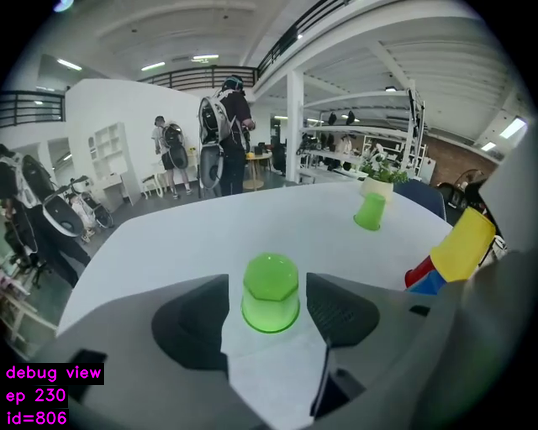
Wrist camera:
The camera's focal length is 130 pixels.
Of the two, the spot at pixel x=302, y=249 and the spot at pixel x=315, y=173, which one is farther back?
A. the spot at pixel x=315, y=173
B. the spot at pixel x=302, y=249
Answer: A
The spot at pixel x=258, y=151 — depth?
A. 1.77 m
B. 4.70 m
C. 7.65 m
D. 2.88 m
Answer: A
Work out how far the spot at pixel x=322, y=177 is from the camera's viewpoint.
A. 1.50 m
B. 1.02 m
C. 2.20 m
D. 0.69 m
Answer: C
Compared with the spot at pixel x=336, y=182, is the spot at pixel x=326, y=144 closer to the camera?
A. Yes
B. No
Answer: B
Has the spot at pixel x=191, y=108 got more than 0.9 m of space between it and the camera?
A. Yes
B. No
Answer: A
